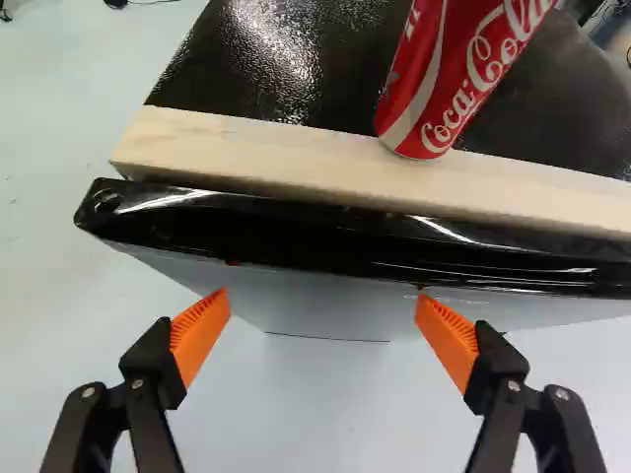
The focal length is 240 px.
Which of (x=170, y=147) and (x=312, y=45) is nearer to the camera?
(x=170, y=147)

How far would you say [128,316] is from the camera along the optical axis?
796 millimetres

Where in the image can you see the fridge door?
(315, 236)

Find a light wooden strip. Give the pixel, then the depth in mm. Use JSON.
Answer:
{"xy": [255, 150], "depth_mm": 150}

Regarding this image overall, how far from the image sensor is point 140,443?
0.08 metres

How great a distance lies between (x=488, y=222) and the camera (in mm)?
152

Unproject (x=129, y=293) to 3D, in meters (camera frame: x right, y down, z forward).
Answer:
(-0.695, 0.162, 0.825)

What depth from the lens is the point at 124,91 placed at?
1.22 meters

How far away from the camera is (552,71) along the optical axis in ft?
0.77

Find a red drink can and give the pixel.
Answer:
(459, 74)

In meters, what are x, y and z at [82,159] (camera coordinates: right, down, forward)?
(-1.085, -0.394, 1.018)

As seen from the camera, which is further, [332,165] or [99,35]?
[99,35]

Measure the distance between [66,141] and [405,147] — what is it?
5.238 ft

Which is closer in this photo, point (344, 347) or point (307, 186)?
point (307, 186)

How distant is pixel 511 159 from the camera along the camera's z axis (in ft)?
0.57

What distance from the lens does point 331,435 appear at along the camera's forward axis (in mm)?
738

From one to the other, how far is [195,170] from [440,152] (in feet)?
0.50

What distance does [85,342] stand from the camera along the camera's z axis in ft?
2.45

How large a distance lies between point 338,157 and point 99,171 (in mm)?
1347

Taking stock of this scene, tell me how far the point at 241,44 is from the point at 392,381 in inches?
37.28
